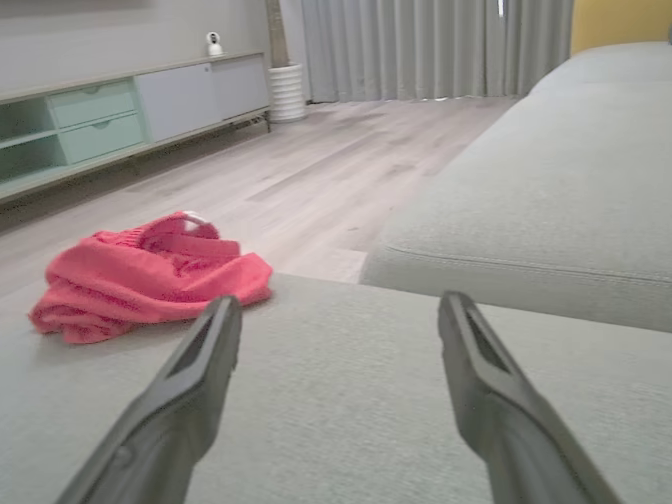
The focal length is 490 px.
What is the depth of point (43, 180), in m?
2.00
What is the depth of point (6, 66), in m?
2.15
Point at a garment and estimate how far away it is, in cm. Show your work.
Location: (147, 273)
Edge pixels: (39, 301), (239, 252)
Size in pixels = √((239 - 39)² + (301 - 252)²) = 206 px
True size ≈ 16.8 cm
Distance from the camera = focal length × true size / size in pixels = 490 × 16.8 / 206 = 40.0 cm
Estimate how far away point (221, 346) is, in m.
0.10
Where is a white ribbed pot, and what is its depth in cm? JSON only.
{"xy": [285, 76], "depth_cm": 333.2}
